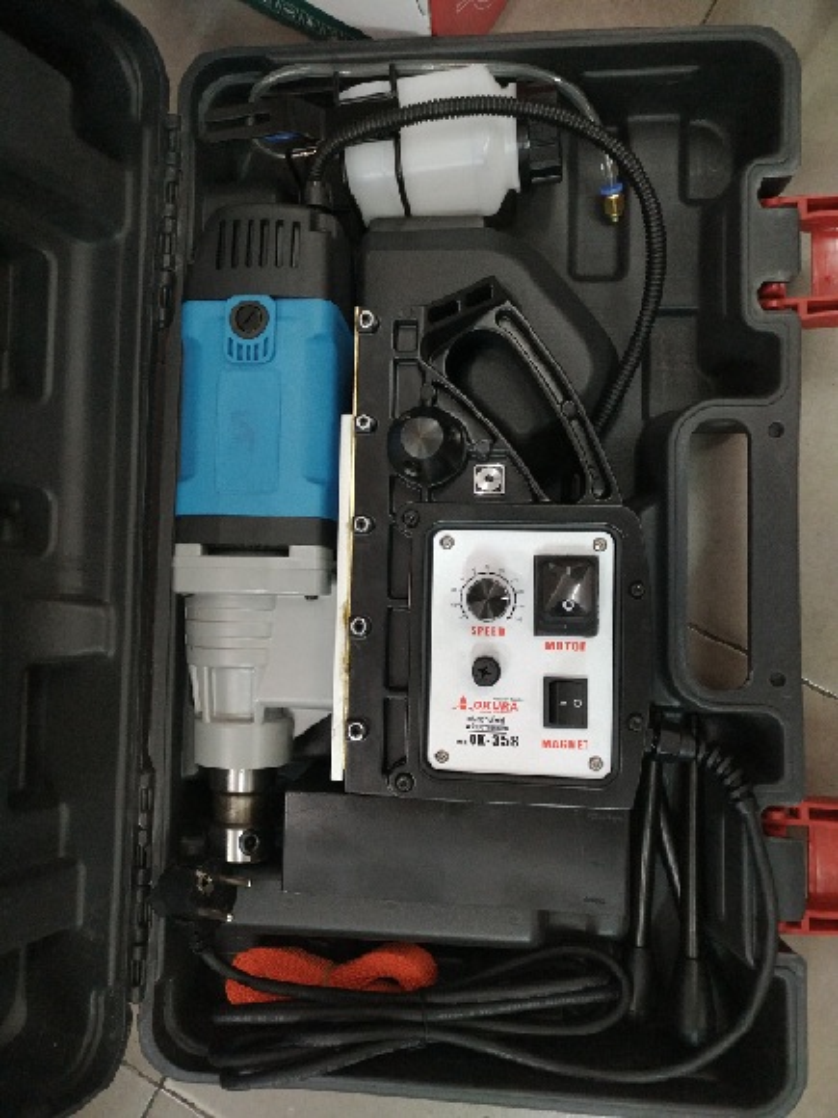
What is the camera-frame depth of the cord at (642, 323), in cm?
38.5
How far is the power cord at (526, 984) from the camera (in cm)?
39.7
